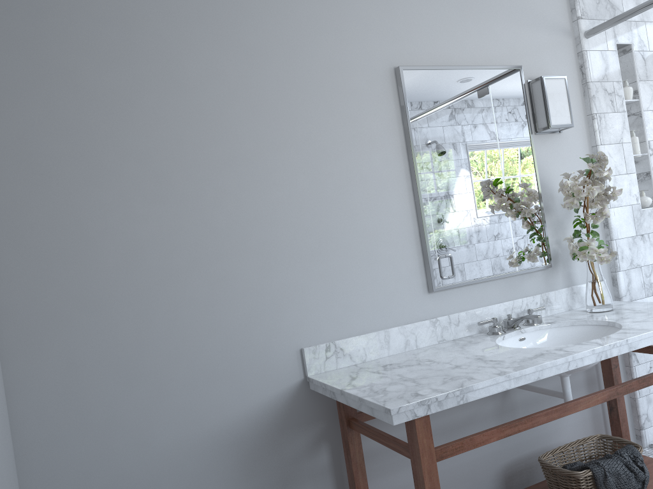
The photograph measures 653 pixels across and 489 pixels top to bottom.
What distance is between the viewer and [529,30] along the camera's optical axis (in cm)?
277

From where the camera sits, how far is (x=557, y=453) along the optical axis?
2403mm

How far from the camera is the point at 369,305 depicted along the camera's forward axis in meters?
2.31

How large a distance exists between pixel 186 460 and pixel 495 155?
5.99 ft

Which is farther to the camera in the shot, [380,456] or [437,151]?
[437,151]

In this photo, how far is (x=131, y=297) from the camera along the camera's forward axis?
194 cm

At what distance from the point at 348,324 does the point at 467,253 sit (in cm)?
64

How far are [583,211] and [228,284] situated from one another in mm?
1634

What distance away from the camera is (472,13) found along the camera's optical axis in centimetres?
263

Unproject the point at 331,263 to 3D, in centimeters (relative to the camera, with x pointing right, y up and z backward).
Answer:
(2, -8, -225)

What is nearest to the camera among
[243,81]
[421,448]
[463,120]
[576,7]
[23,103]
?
[421,448]

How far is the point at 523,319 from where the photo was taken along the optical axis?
2.40 m

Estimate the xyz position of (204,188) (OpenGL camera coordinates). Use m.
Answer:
(-0.45, 0.20, -2.07)

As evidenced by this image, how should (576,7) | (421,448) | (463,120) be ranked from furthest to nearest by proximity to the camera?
(576,7) → (463,120) → (421,448)

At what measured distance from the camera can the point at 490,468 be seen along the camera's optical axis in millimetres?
2503

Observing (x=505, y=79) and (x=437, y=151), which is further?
(x=505, y=79)

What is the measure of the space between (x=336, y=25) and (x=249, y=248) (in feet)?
3.28

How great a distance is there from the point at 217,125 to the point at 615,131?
5058 millimetres

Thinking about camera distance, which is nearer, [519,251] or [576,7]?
[519,251]

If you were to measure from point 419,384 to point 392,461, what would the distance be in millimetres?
659

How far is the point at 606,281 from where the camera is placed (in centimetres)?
287

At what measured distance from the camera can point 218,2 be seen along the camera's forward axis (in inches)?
84.0

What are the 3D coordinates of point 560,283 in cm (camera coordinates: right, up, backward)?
(113, -19, -275)
